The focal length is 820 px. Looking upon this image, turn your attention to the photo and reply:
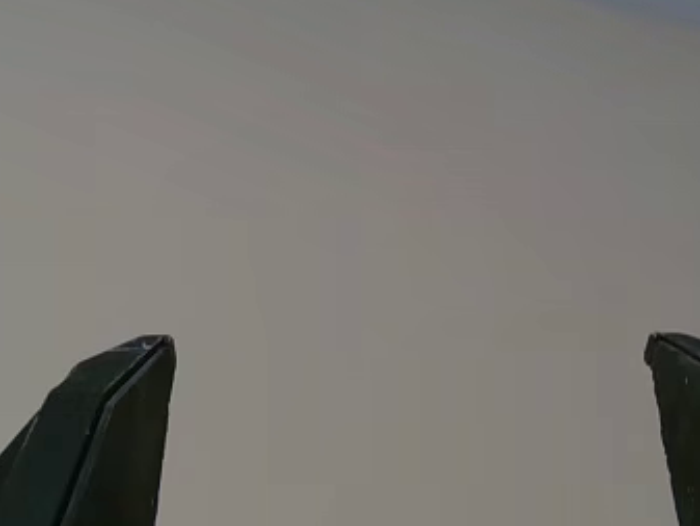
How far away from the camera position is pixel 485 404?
0.32m

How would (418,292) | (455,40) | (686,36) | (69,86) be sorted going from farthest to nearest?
1. (686,36)
2. (455,40)
3. (69,86)
4. (418,292)

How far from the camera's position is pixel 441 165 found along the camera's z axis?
49.7cm

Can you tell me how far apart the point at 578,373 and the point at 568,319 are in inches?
1.56

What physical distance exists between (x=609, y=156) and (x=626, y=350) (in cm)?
22.3

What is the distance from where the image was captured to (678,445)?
11.2cm

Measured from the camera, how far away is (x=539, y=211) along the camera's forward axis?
466mm

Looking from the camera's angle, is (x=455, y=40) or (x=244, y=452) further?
(x=455, y=40)

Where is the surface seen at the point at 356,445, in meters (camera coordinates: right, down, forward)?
(0.002, 0.064, 0.285)

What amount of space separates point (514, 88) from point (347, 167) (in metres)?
0.22

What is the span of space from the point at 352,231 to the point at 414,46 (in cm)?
32.5

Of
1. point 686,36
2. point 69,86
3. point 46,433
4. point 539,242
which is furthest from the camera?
point 686,36

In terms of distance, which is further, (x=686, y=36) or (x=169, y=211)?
(x=686, y=36)

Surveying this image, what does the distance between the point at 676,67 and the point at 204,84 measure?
1.450ft

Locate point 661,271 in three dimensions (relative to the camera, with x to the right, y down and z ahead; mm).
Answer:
(162, 5, 428)

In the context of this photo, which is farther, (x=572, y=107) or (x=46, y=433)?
(x=572, y=107)

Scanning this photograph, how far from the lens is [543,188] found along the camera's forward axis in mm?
492

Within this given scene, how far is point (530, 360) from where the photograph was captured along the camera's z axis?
0.34m

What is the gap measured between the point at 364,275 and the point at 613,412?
0.13 m

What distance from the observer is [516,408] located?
31.6cm

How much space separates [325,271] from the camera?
0.38 meters

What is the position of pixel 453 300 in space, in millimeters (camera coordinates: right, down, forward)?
(47, 17, 374)

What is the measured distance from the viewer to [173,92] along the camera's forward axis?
0.53 m
